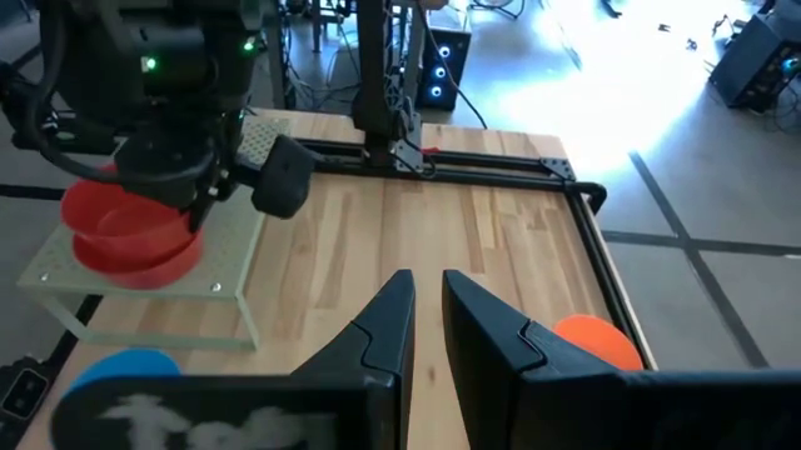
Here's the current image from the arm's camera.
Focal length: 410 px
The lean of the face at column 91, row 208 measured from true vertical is 32 deg.
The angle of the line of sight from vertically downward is 41 deg.
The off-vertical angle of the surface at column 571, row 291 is 90 deg.
